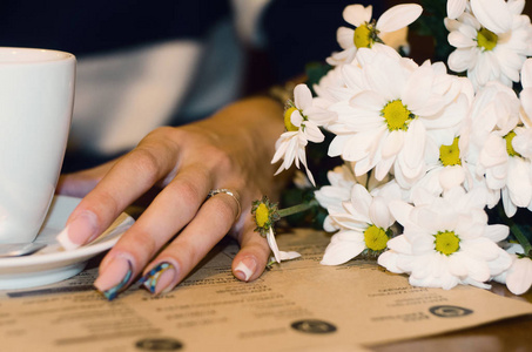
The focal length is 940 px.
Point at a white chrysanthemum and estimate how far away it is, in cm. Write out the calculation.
Pixel: (395, 115)
Edges: (343, 157), (445, 72)
Size in pixels = √((445 − 343)² + (157 − 72)²) = 133 px
Physical size ≈ 6.2 cm
Depth = focal length × physical size / size in pixels = 940 × 6.2 / 133 = 43.8 cm
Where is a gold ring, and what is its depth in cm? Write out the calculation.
Pixel: (227, 193)
Edges: (213, 189), (241, 207)
Size in pixels = √((241 − 213)² + (207 − 189)²) = 33 px
Physical size ≈ 1.8 cm
Depth = focal length × physical size / size in pixels = 940 × 1.8 / 33 = 51.3 cm
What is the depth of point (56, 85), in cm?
44.4
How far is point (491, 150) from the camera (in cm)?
42.3
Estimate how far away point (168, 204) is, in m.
0.466
